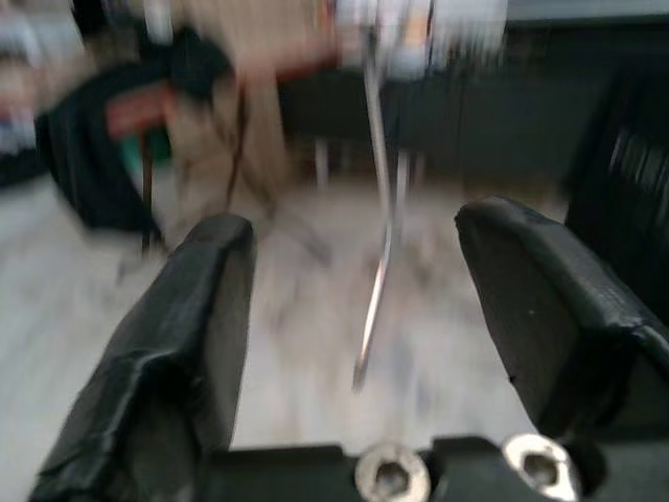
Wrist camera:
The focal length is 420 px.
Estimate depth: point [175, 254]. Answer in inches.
The camera is 2.9 in from point [175, 254].
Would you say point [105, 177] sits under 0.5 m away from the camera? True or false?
false
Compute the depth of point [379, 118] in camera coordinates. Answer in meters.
Point [379, 118] sits about 0.815 m away.
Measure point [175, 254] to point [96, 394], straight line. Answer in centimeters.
approx 2.5 cm
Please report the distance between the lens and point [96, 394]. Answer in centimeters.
It's roughly 5.9 cm from the lens.
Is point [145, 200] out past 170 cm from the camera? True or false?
false
